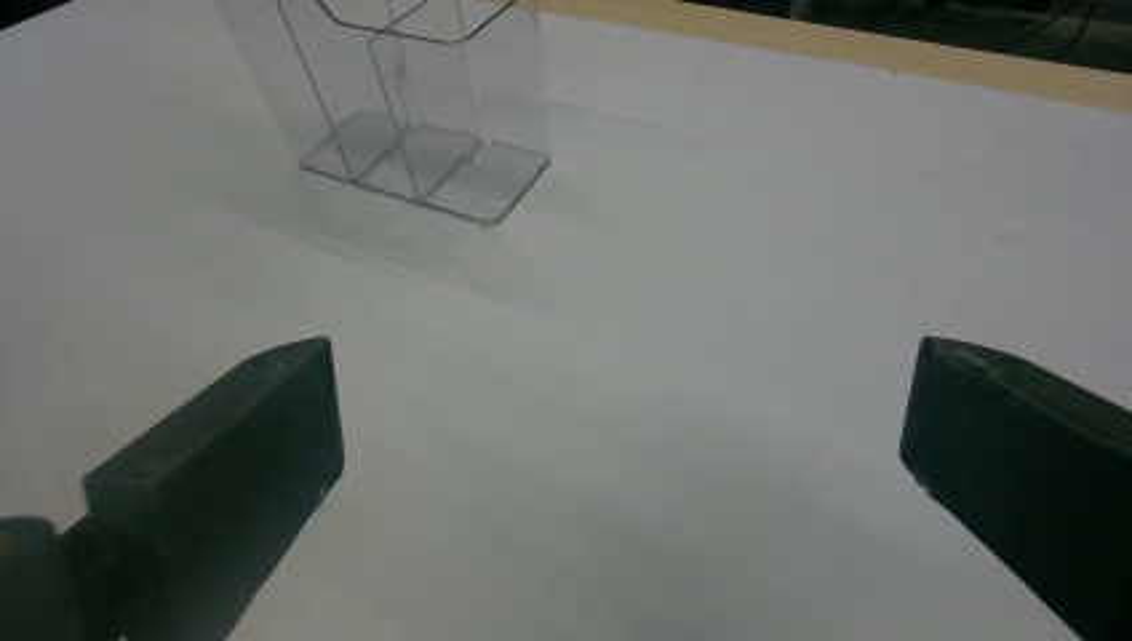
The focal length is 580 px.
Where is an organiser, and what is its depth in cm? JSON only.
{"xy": [399, 81], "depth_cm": 22.4}
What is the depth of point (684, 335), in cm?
22.2
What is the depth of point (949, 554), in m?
0.167
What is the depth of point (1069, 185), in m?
0.262
